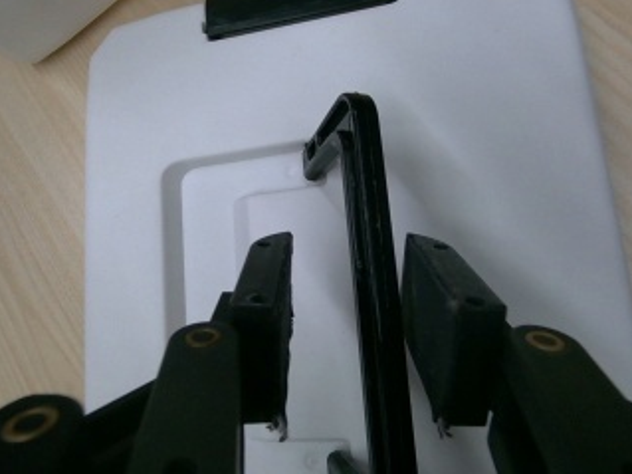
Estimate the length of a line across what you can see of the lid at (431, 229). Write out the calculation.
Actual span ≈ 17.5 cm
Edge pixels: (87, 239), (618, 224)
Span in the image = √((618 − 87)² + (239 − 224)²) = 531 px
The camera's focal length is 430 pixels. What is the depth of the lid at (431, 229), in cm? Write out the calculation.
Distance = focal length × actual span ÷ span in the image = 430 × 17.5 ÷ 531 = 14.2 cm
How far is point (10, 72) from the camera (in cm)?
20.9
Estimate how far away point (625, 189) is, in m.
0.15
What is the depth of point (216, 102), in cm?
15.3
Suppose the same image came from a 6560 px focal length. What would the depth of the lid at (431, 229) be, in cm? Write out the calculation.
Distance = focal length × actual span ÷ span in the image = 6560 × 17.5 ÷ 531 = 216.2 cm
